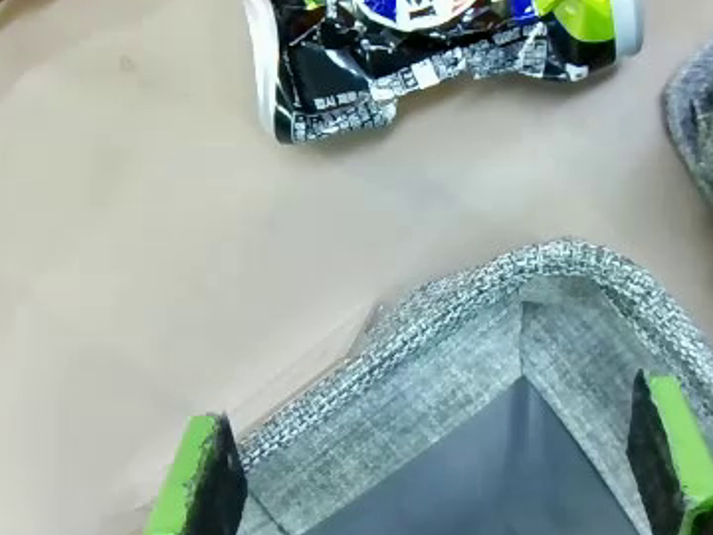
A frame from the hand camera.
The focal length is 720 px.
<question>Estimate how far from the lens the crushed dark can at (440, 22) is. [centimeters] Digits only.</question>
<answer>21.1</answer>
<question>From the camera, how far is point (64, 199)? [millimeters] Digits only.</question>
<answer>280</answer>
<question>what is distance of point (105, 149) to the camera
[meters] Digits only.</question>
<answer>0.276</answer>
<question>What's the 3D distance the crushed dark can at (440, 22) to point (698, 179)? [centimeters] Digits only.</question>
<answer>10.1</answer>
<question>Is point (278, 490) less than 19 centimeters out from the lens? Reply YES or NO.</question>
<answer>NO.</answer>
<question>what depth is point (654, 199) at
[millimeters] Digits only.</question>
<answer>231</answer>
